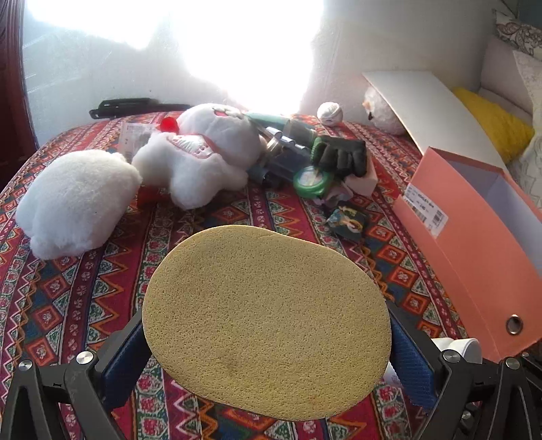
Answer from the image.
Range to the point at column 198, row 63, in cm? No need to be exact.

54 cm

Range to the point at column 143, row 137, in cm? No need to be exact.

33 cm

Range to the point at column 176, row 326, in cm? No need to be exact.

6 cm

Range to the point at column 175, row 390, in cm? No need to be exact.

14 cm

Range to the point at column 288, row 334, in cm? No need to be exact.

7 cm

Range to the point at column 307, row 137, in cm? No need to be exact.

39 cm

